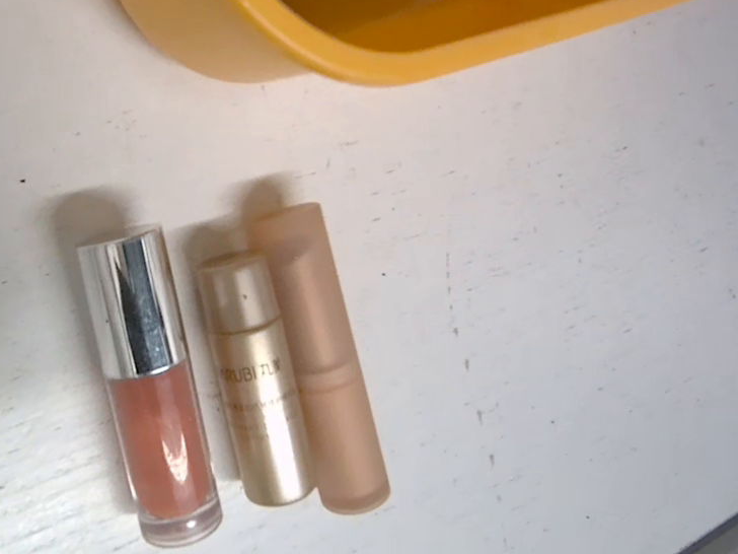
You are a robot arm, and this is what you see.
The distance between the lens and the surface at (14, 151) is 15 centimeters.
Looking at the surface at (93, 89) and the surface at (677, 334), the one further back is the surface at (677, 334).
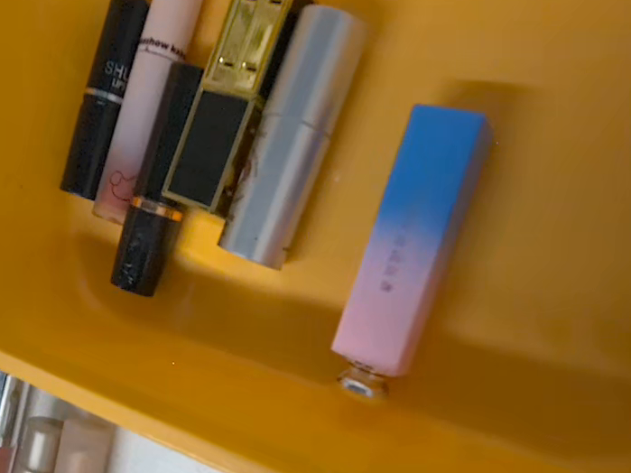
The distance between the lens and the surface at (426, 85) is 21 centimeters.
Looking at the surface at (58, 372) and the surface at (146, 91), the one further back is the surface at (146, 91).
